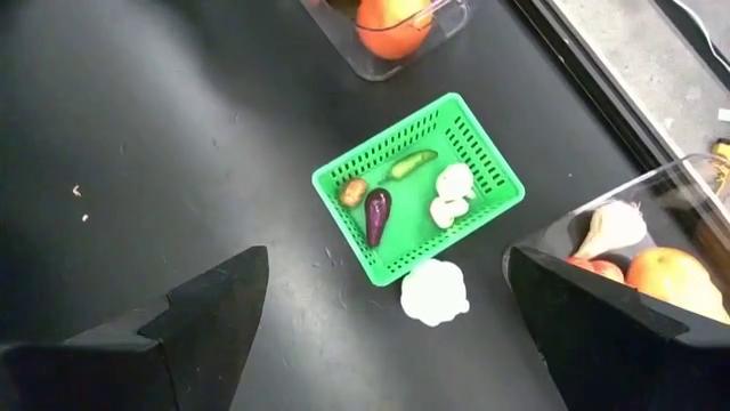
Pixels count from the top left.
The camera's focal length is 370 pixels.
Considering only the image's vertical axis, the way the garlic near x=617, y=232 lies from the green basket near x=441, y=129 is down.
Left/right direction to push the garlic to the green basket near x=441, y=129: left.
